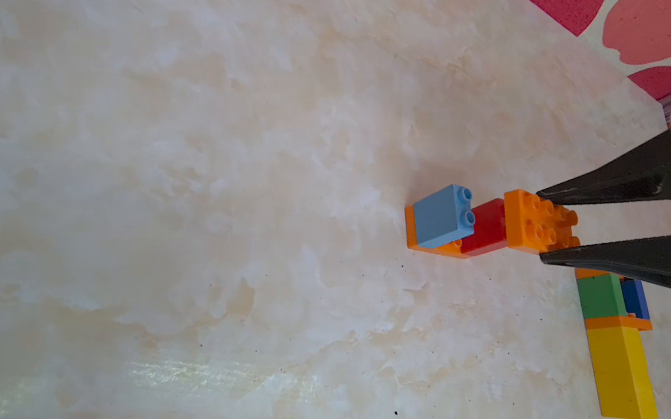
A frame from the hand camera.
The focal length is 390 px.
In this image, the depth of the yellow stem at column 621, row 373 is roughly 368 mm.
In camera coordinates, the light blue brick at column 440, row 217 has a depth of 277 mm.
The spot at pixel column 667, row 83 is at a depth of 757 mm.
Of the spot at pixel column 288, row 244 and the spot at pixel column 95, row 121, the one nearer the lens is the spot at pixel column 95, row 121.
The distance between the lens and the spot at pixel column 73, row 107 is 198 mm.
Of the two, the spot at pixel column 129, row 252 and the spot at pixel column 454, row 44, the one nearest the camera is the spot at pixel column 129, row 252.
